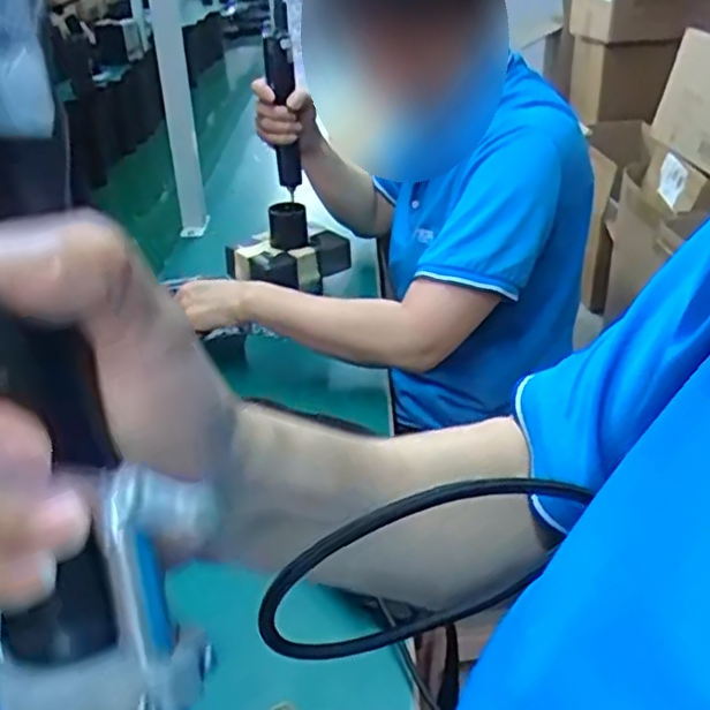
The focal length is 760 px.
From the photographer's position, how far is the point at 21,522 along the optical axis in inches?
6.60

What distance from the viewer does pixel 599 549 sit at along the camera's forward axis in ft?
0.706

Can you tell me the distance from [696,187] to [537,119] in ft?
4.190

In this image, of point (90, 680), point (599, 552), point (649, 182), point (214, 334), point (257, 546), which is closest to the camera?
point (90, 680)

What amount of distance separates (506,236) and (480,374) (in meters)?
0.230

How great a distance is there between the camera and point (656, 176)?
2.072 meters

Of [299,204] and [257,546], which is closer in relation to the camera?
[257,546]

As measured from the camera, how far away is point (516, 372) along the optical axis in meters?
1.002

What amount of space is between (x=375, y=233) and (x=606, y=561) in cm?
108.5

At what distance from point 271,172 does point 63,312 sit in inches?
66.49

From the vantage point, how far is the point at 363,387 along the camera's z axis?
0.922m

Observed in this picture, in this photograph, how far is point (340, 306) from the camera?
2.864 feet

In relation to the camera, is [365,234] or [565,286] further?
[365,234]

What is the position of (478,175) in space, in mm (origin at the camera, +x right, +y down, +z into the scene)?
(137, -198, 835)

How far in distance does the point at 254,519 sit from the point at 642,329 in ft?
0.512

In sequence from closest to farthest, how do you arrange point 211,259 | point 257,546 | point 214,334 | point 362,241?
point 257,546 → point 214,334 → point 362,241 → point 211,259

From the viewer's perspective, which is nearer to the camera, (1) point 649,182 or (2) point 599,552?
(2) point 599,552

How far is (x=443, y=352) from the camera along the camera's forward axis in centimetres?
86.8

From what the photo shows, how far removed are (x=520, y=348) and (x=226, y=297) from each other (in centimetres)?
38.8

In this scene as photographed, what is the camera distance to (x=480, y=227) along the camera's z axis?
2.721 ft

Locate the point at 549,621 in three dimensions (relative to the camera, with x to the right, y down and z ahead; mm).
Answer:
(55, 76, 215)

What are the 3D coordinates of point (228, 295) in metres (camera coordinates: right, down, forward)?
(-0.146, -0.069, 0.878)

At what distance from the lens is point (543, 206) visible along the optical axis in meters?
0.808
